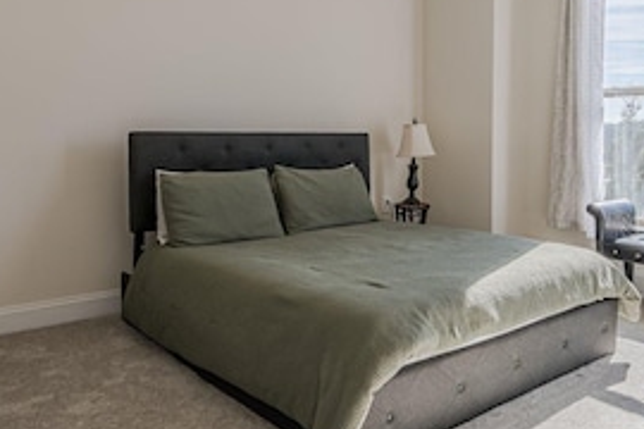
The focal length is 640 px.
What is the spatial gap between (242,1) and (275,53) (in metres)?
0.41

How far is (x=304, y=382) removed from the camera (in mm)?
2355

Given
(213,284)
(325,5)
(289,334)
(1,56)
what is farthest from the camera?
(325,5)

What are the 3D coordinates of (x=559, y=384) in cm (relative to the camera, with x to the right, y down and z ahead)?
(104, 74, 274)

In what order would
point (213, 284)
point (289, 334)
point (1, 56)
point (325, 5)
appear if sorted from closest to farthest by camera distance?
point (289, 334), point (213, 284), point (1, 56), point (325, 5)

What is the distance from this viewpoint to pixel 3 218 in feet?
12.5

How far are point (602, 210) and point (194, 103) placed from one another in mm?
2642

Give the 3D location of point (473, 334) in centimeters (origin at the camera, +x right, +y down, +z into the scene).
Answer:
(58, 44, 239)

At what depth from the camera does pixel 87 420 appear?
2777 mm

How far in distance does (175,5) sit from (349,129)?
4.95ft

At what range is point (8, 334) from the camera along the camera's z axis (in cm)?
386

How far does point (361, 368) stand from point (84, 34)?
8.79 ft

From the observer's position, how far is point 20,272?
3.89 metres

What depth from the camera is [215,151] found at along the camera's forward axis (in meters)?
4.16

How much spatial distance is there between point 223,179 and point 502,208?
214cm

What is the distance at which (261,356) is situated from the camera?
8.52 ft

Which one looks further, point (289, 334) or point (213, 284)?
point (213, 284)

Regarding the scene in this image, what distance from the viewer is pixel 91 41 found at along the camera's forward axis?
3.88 m

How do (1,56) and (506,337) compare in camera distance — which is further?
(1,56)

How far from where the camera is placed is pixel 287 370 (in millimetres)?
2447

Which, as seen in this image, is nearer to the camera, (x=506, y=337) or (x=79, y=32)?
(x=506, y=337)

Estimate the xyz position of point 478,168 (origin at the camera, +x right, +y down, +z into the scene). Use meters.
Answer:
(1.22, -0.36, 4.81)

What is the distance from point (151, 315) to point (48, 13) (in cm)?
171
